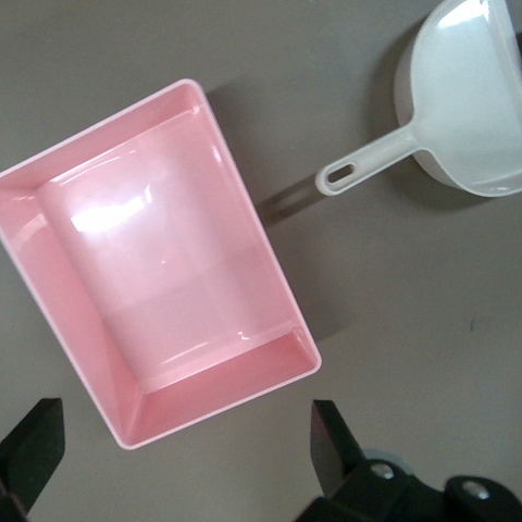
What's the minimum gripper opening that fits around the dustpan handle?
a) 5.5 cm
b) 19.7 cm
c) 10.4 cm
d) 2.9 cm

d

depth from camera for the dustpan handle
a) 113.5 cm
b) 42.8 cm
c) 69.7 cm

b

